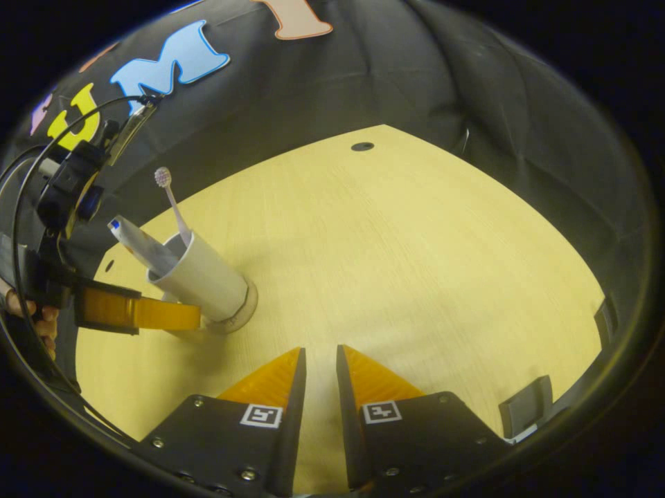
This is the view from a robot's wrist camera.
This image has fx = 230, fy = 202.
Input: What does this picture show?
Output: It shows a fisheye view of a light wooden table with a white cup holding a toothbrush and a tube, and gripper jaws in the foreground.
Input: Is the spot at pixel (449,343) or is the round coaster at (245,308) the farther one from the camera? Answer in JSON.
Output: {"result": "round coaster at (245,308)"}
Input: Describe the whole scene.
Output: A light wooden table stands in front of dark fabric decorated with large colourful letters. On the left, a white cup with a toothbrush and a tube in it sits on a round base, next to another device with an orange finger and black cables. Two black and orange gripper jaws with square printed markers reach in from the bottom.
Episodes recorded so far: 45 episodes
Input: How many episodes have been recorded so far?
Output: So far, 45 episodes have been recorded.
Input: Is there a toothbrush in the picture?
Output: Yes, there is.
